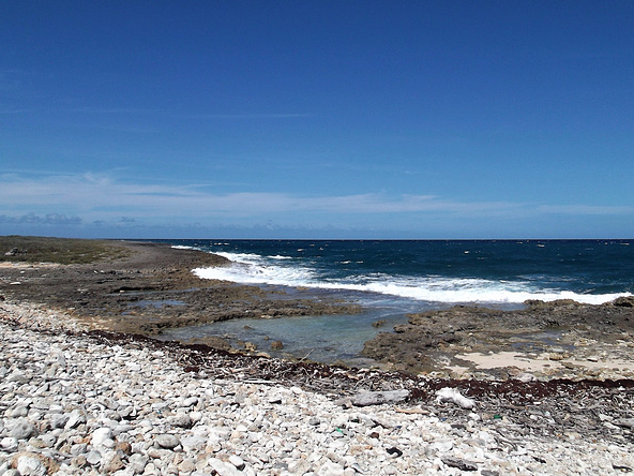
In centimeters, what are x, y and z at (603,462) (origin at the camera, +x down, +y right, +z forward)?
(279, 356, 556)

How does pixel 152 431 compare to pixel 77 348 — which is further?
pixel 77 348

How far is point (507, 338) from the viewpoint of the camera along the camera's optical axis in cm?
1338

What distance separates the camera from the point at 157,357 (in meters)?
9.57

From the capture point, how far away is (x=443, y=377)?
9.52m

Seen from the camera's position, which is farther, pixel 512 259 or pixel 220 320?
pixel 512 259

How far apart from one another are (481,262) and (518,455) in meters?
43.8

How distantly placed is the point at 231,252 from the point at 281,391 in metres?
72.2

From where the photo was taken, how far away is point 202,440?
553 centimetres

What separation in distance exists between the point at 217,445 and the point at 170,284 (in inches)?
827

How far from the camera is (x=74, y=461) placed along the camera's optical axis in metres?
4.81

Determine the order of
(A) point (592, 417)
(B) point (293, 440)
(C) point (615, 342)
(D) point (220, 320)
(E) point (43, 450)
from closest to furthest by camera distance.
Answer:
(E) point (43, 450) < (B) point (293, 440) < (A) point (592, 417) < (C) point (615, 342) < (D) point (220, 320)

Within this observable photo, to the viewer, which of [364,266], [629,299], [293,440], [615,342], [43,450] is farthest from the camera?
[364,266]

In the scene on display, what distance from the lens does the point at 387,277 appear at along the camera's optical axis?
105 ft

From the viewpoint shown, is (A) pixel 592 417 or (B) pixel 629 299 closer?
(A) pixel 592 417

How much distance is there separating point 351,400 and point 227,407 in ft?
6.70

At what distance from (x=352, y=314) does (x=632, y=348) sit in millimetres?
8862

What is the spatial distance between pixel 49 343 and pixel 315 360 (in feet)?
18.9

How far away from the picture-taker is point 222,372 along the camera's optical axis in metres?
8.73

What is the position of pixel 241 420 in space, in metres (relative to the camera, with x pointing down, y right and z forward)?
(2.50, -1.03, 6.19)

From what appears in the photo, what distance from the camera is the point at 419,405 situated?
727 cm

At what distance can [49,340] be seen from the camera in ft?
32.9

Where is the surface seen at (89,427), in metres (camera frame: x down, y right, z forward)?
(2.30, -2.76, 5.52)
